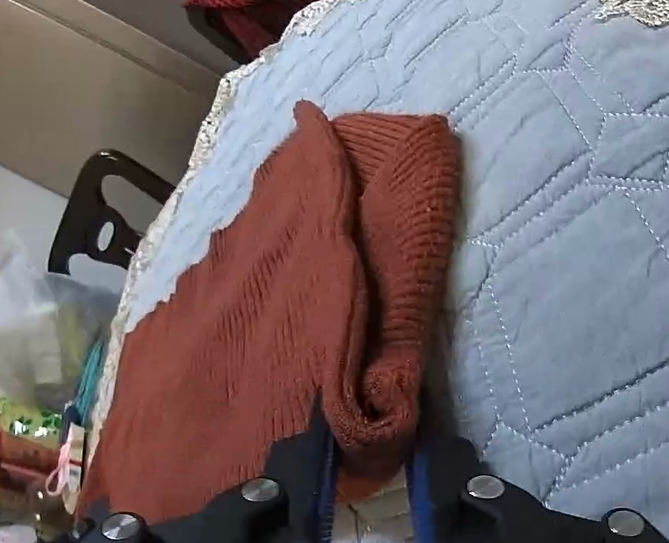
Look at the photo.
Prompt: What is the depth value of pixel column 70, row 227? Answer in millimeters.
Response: 892 mm.

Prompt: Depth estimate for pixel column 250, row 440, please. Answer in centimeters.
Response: 15.9 cm.

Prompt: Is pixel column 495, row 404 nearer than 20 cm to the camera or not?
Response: Yes.

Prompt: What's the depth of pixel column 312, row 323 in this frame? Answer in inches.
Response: 5.9 in.

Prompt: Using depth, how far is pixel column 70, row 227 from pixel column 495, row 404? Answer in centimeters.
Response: 101.5 cm.

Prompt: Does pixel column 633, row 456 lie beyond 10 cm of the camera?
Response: No.

